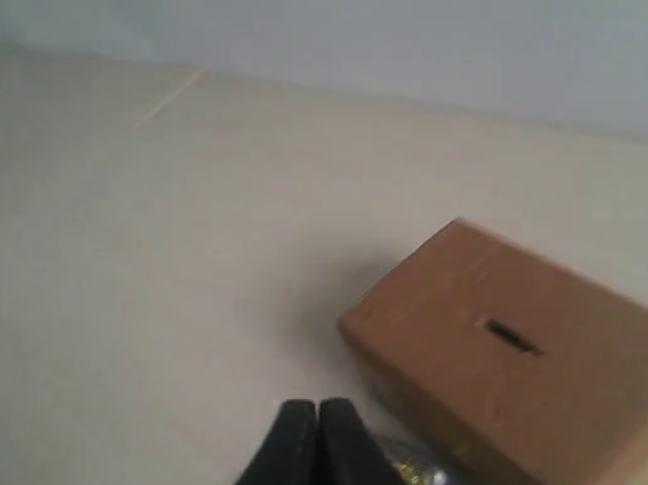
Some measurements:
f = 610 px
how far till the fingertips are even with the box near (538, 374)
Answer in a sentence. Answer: Looking down the gripper's axis, the fingertips are behind the box near (538, 374) by 22.3 cm.
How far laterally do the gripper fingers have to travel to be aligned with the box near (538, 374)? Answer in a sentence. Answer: To be in line with the box near (538, 374), the fingertips should slide 13.8 cm right.
